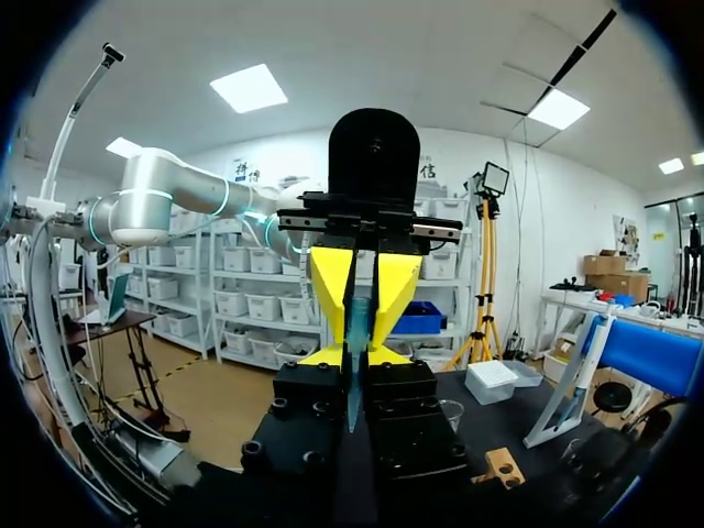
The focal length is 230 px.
The surface at (x=245, y=107) sits 1.80 m from the camera.
The camera is separated from the surface at (x=531, y=323) by 2.10 m.
Along the camera's viewing axis, the surface at (x=509, y=150) is 2.19 m out.
The surface at (x=474, y=157) sits 2.23 m from the camera.
Of the two, the surface at (x=305, y=85) and the surface at (x=538, y=245), the one nearest the camera is the surface at (x=305, y=85).
The direct distance between the surface at (x=509, y=150) and the surface at (x=319, y=99) works out to 2.29 m.
The estimated depth of the surface at (x=319, y=99) from the camera is 1.88 m.
